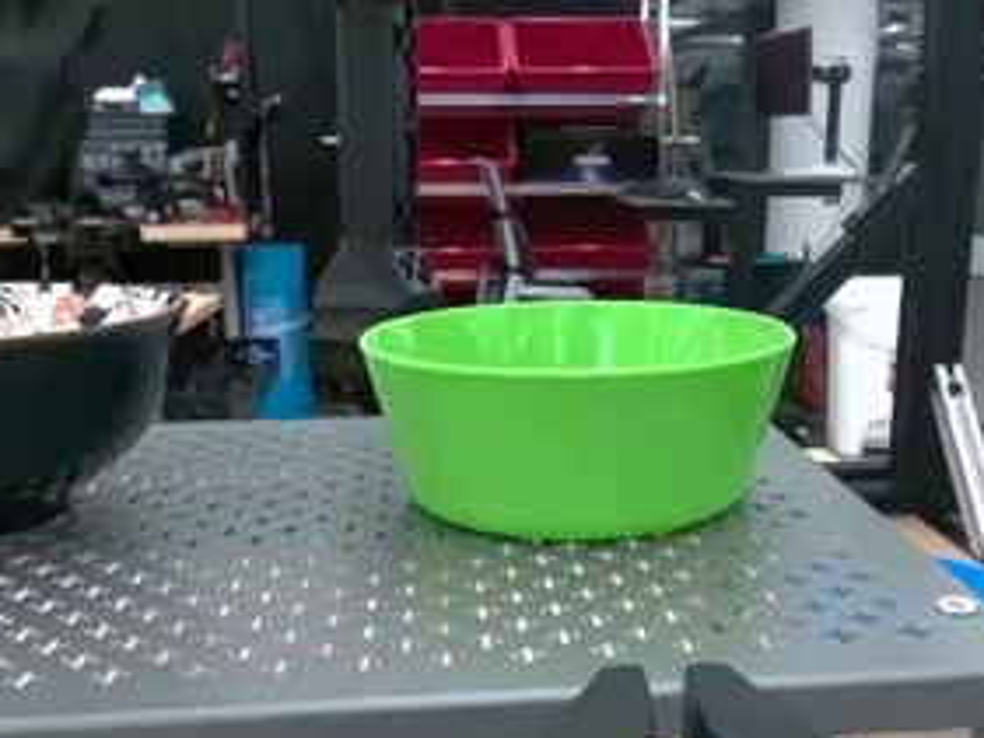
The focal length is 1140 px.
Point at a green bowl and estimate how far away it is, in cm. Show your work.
Pixel: (579, 410)
Endpoints: (390, 419), (765, 419)
Size in pixels = 765 - 390 = 375 px
Physical size ≈ 9.5 cm
Depth = focal length · physical size / size in pixels = 1140 · 9.5 / 375 = 28.9 cm
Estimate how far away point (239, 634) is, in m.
0.23
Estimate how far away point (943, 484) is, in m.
0.79
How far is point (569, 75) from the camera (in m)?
3.78
